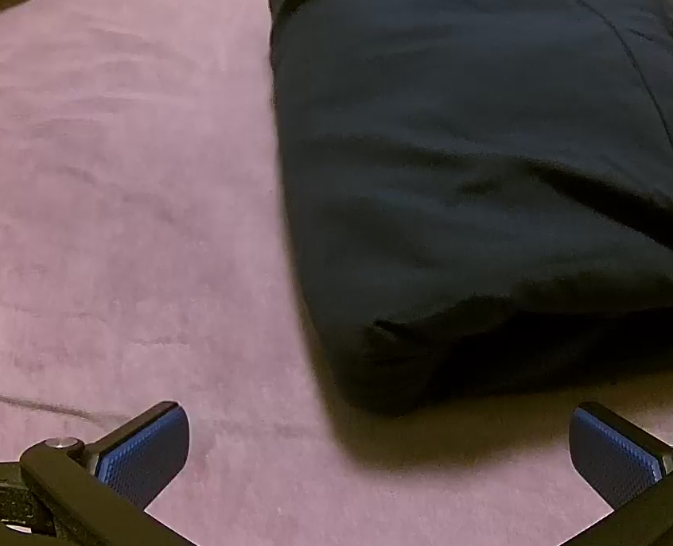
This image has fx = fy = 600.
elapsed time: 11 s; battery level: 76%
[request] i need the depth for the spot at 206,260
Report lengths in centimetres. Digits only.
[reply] 34.8
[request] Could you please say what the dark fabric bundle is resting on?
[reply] The dark fabric bundle is resting on a soft pink surface.
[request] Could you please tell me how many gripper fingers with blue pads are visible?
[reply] Two gripper fingers
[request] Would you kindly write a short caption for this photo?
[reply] Dark folded fabric before a robot gripper
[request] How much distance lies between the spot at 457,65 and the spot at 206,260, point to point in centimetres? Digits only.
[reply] 18.1
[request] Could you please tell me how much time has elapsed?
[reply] The elapsed time is 11 s.
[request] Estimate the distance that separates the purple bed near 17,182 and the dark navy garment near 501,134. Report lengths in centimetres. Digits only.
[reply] 36.3
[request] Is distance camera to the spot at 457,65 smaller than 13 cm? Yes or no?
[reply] no
